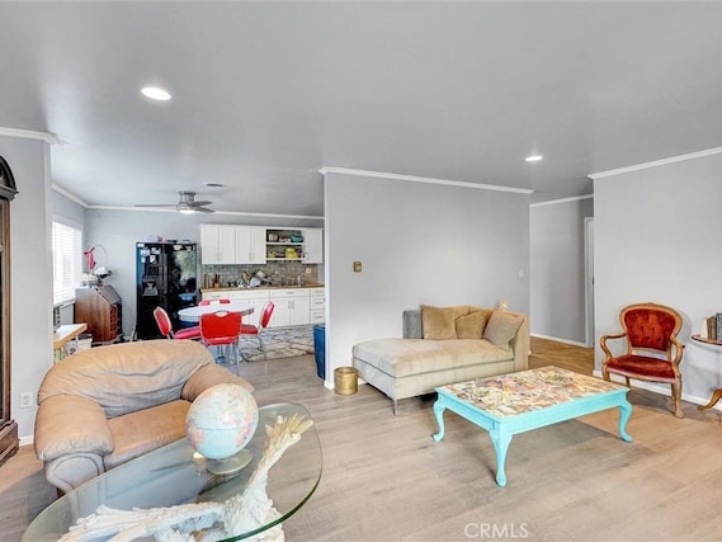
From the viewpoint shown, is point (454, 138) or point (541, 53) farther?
point (454, 138)

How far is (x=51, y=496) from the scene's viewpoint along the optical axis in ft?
7.77

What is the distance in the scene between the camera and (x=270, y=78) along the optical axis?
213cm

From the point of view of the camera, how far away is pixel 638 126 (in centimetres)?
284

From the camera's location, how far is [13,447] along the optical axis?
2.86 m

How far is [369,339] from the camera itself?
170 inches

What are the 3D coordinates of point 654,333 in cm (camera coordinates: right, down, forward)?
(294, 62, 366)

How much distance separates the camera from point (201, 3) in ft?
4.95

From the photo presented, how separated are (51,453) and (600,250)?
16.7ft

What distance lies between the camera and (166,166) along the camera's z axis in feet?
13.6

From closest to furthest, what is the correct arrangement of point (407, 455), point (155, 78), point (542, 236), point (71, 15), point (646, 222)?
point (71, 15) → point (155, 78) → point (407, 455) → point (646, 222) → point (542, 236)

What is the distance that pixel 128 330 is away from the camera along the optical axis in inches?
269

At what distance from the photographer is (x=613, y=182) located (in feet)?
13.7

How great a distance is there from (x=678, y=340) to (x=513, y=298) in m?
2.06

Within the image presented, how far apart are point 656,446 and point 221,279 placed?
23.9 feet

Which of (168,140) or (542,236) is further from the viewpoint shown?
(542,236)

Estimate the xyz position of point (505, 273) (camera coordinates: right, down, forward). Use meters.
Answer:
(2.06, 0.04, 5.26)

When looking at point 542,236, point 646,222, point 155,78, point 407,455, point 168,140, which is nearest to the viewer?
point 155,78

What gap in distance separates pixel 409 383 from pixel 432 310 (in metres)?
1.11

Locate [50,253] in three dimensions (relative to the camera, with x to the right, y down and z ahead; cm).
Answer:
(-252, -14, 315)

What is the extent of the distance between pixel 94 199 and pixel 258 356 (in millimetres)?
3671

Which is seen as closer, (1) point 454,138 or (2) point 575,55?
(2) point 575,55

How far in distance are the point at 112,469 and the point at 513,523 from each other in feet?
6.95
